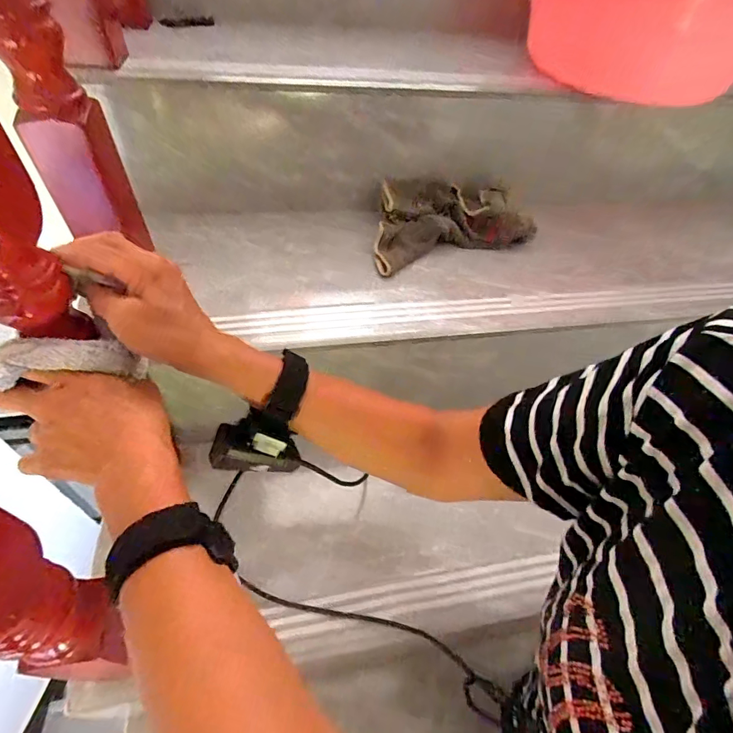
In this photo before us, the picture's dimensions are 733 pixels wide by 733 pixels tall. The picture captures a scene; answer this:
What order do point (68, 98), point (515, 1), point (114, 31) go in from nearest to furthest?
point (68, 98), point (114, 31), point (515, 1)

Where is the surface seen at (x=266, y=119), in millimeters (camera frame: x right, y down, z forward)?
(-128, -315, 542)

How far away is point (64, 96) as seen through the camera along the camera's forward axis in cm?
35.7

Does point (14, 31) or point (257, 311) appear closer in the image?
point (14, 31)

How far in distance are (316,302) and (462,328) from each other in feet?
0.589

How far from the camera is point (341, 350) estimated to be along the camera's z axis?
19.50 inches

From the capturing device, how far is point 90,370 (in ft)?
1.007

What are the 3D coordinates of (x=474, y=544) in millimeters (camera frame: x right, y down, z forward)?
(129, 212, 511)

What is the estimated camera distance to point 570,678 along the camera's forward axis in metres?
0.216

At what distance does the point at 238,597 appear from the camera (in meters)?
0.229

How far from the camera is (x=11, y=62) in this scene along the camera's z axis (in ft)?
1.084

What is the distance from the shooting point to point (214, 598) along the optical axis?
220 mm

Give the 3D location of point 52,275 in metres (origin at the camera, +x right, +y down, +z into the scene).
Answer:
(-0.215, -0.062, 0.295)

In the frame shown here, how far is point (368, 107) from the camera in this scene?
21.67 inches

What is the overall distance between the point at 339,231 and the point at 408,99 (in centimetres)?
19.3

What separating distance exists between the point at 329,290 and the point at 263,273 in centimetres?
9.0

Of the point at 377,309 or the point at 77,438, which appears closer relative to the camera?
the point at 77,438

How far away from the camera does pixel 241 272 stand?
21.38 inches

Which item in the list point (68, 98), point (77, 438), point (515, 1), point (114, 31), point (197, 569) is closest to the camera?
point (197, 569)

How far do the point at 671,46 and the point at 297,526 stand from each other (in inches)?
32.16

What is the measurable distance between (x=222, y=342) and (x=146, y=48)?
0.559m

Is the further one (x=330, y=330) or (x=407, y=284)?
(x=407, y=284)

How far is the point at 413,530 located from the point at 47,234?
1.661ft
